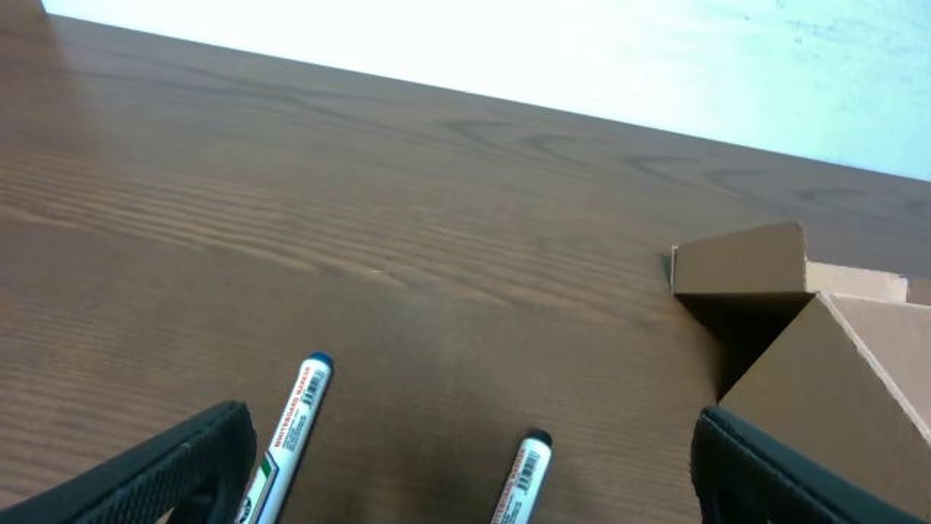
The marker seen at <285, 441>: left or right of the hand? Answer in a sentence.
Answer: In this image, the marker seen at <285, 441> sits on the gripper's left.
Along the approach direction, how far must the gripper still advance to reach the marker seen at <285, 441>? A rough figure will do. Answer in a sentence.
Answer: Looking down the gripper's axis, the fingertips are behind the marker seen at <285, 441> by 3 in.
